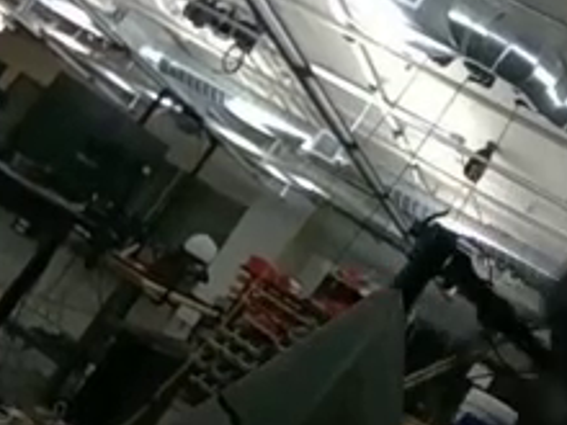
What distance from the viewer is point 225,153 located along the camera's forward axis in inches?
210.61

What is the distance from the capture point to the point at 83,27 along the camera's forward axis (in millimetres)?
5721

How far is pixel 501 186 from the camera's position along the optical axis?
5.39m

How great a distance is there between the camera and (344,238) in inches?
205.06

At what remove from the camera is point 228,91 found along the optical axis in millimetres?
5612

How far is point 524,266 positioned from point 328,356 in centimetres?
550.2

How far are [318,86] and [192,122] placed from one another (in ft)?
2.60

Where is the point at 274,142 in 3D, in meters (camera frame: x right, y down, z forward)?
(-0.033, -0.445, 5.500)

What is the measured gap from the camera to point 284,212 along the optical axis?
5.25m

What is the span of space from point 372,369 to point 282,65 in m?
5.51

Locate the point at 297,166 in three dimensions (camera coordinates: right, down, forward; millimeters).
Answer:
(111, -298, 5476)

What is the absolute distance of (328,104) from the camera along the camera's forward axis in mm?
5406

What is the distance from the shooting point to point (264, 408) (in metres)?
0.08

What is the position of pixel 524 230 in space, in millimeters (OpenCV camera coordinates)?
(1593, 125, 5405)

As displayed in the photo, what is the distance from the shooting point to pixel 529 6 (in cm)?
364.0
